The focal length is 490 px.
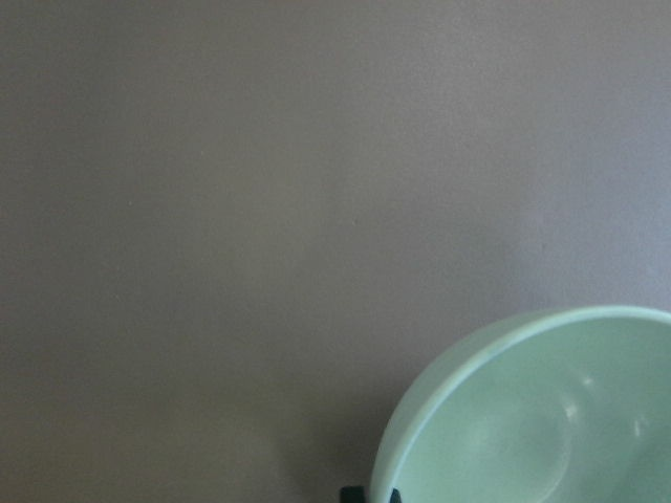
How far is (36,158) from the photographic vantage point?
0.595 feet

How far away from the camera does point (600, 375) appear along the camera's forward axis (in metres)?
0.187

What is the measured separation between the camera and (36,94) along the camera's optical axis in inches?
7.23

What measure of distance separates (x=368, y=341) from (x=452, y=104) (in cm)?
11.3

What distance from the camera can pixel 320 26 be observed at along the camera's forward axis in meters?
0.211

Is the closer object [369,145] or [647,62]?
[369,145]

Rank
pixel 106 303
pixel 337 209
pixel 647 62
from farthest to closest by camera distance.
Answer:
pixel 647 62
pixel 337 209
pixel 106 303

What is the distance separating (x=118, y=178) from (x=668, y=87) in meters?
0.267

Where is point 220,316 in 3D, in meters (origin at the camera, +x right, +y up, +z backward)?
(-0.045, -0.024, -0.189)

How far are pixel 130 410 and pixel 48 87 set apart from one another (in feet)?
0.412

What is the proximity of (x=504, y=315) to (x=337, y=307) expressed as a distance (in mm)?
76

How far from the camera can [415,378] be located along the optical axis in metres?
0.204

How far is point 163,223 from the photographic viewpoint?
18.9 centimetres

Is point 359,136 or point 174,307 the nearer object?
point 174,307

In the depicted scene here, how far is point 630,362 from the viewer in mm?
181

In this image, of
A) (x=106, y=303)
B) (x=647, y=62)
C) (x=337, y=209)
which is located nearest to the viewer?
(x=106, y=303)

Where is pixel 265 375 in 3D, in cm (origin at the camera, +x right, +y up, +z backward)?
(-2.7, -4.7, -19.1)

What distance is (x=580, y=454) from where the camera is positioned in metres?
0.197

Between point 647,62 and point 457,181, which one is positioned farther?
point 647,62

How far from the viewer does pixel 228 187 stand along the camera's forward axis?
19.5 centimetres

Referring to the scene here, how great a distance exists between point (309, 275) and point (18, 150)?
11.8 cm

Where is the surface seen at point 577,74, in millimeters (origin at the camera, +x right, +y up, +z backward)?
(117, 87, -237)
